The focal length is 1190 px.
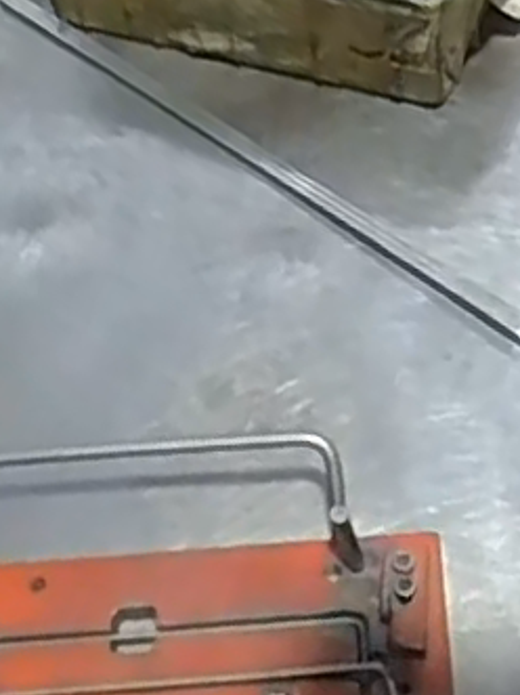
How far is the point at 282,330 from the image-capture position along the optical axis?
53.5cm

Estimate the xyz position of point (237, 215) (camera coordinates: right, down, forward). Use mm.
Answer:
(-10, -63, 572)

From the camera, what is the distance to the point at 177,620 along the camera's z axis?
46.0 centimetres

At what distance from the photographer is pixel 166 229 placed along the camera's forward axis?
57.6 cm

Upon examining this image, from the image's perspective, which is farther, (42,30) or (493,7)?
(42,30)

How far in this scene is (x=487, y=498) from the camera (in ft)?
1.568

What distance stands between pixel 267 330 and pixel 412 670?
0.171 m

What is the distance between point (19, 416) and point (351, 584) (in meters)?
0.165

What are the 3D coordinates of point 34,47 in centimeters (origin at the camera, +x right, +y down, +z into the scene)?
(-11.9, -16.0, 64.7)

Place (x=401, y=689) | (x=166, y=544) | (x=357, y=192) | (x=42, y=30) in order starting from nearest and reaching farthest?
(x=401, y=689), (x=166, y=544), (x=357, y=192), (x=42, y=30)

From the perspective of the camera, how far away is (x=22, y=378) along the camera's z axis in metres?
0.535

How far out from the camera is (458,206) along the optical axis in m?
0.556

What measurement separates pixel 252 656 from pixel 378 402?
0.122 meters

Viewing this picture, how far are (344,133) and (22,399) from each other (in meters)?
0.199

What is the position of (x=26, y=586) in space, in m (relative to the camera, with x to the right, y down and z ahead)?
(-0.088, 0.091, 0.471)

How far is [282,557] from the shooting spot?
466 millimetres

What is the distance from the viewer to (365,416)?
506 millimetres

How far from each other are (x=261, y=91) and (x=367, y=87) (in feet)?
0.180

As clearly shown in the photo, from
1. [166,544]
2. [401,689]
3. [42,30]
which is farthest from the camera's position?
[42,30]

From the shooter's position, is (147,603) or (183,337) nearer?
(147,603)

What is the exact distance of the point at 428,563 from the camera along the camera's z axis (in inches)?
17.50

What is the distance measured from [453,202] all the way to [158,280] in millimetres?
143

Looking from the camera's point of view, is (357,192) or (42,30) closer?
(357,192)
